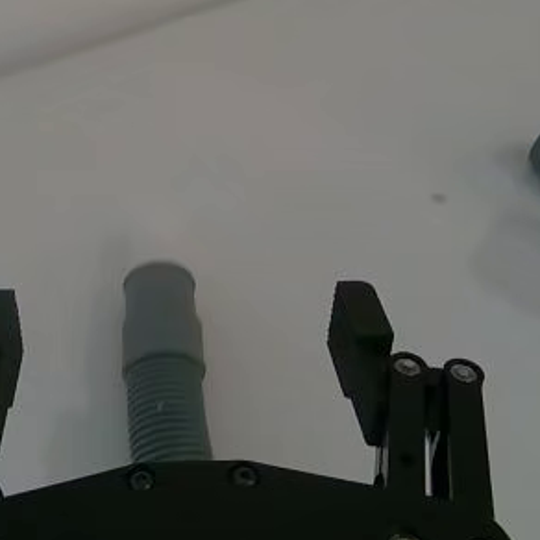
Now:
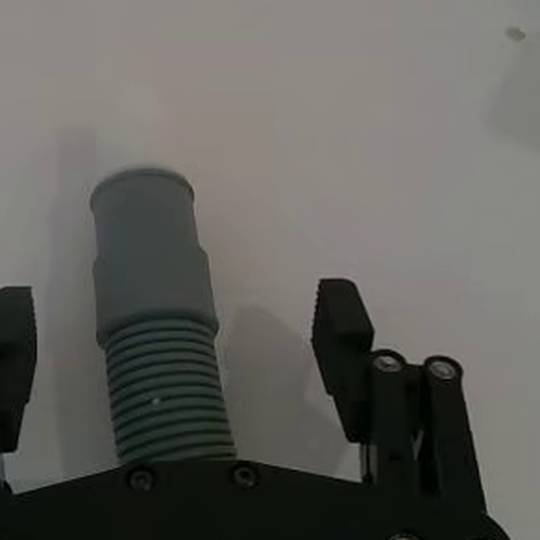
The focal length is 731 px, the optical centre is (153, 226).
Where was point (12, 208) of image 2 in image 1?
[61, 287]
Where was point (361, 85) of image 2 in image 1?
[316, 226]
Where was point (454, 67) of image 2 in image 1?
[386, 218]
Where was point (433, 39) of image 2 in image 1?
[372, 197]
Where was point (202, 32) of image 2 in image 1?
[204, 181]
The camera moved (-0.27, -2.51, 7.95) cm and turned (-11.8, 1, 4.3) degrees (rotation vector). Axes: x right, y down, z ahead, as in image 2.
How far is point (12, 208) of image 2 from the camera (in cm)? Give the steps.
In image 1: (61, 287)
Lens distortion: small
With the camera's turn undone = (61, 287) rotated by (11.8, -1, -4.3) degrees = (47, 143)
Parallax in y = 143 − 208 = -65 px
Pixels from centre = 143 − 226 = -83 px
Depth = (focal length × move down − pixels from centre × move ahead) / parallax = (731 × (-2.51) − (-83) × 7.95) / (-65) = (-1834.81 − (-659.85)) / (-65) = -1174.96 / (-65) = 18.1 cm
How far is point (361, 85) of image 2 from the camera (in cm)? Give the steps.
In image 1: (316, 226)
Lens distortion: small
With the camera's turn undone = (316, 226) rotated by (11.8, -1, -4.3) degrees = (300, 62)
Parallax in x = 300 − 361 = -61 px
Pixels from centre = 300 − 153 = 147 px
Depth = (focal length × move right − pixels from centre × move ahead) / parallax = (731 × (-0.27) − 147 × 7.95) / (-61) = (-197.37 − 1168.65) / (-61) = -1366.02 / (-61) = 22.4 cm
